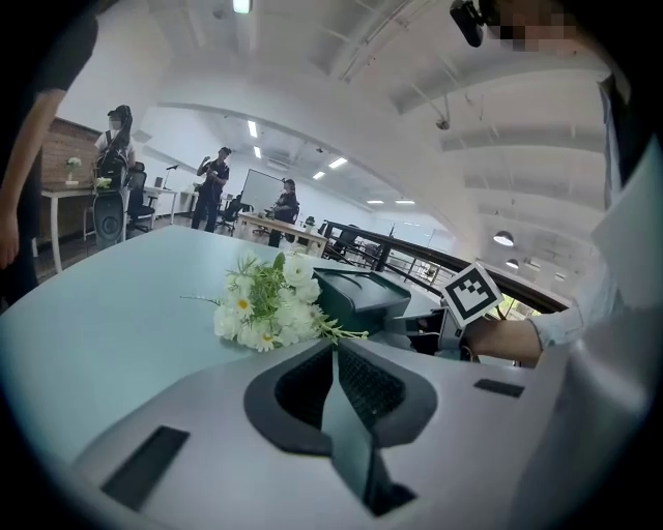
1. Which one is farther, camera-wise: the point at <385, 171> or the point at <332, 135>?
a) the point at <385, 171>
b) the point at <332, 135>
a) the point at <385, 171>
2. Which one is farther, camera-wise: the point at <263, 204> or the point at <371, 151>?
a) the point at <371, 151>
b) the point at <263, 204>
b) the point at <263, 204>
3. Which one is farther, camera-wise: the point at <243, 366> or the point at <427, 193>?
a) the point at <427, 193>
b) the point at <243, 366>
a) the point at <427, 193>
